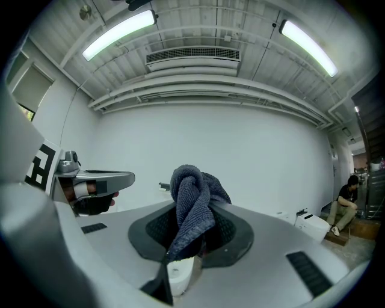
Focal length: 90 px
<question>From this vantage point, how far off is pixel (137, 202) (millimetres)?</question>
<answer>1209 mm</answer>
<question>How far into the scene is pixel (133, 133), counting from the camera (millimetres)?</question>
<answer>1472 mm</answer>
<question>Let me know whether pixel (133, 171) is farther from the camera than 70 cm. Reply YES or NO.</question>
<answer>YES</answer>
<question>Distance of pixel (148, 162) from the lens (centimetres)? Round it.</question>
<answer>133 cm</answer>
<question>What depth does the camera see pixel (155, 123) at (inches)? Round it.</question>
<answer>58 in</answer>
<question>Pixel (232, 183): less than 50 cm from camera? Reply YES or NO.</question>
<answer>NO</answer>
